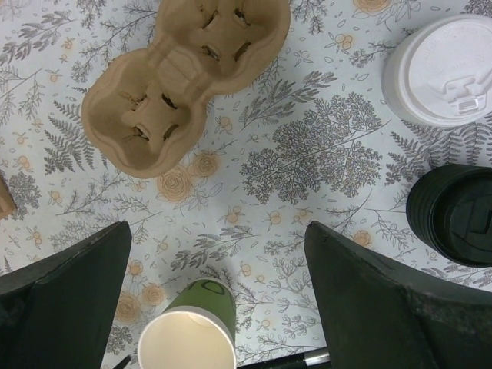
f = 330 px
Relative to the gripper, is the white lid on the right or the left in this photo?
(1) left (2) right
2
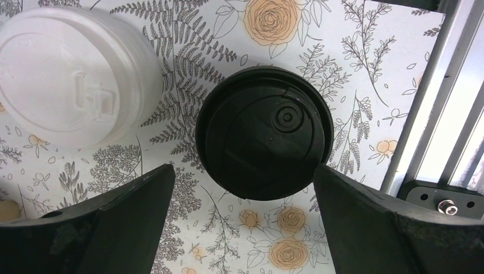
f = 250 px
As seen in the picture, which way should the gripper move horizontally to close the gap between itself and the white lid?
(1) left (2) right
1
